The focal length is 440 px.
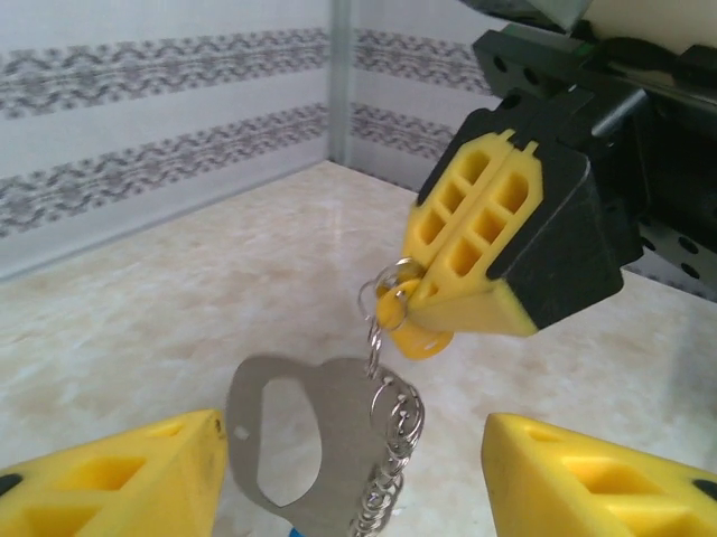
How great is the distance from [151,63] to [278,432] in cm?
52.1

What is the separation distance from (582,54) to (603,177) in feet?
0.12

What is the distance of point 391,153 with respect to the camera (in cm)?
87.9

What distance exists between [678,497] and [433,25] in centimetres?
79.8

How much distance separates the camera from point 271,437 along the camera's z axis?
14.56 inches

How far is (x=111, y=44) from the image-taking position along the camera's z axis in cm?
54.9

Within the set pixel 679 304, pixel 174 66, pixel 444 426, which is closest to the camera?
pixel 444 426

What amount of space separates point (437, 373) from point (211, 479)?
1.230 feet

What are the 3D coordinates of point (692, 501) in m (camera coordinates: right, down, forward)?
(0.047, 0.031, 0.060)

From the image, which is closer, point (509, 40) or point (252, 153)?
point (509, 40)

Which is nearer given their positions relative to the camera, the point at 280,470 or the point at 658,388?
the point at 280,470

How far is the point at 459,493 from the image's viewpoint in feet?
1.11

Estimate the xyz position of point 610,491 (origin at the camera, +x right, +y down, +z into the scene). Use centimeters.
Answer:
(4.3, 3.7, 7.3)

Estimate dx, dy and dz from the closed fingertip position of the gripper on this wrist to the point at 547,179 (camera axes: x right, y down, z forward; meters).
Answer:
(0.051, -0.059, 0.022)

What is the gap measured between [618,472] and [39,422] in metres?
0.44

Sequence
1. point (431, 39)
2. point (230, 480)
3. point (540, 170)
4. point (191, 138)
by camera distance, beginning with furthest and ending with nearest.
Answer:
point (431, 39)
point (191, 138)
point (230, 480)
point (540, 170)

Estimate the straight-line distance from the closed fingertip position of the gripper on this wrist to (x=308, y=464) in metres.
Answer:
0.29

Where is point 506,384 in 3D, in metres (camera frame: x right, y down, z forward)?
(0.153, 0.110, 0.431)

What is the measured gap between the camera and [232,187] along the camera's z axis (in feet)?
2.57

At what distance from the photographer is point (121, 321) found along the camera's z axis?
478 mm

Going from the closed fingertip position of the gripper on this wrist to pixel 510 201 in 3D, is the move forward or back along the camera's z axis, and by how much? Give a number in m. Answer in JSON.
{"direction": "forward", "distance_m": 0.035}

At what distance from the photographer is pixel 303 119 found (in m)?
0.85

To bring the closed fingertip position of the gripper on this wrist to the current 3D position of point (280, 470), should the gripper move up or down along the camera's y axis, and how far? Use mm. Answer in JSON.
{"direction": "down", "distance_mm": 122}

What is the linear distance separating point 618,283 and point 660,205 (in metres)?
0.03

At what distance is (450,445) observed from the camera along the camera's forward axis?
1.220ft

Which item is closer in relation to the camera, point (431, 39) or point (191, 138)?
point (191, 138)

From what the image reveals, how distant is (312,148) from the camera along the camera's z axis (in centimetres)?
90.6
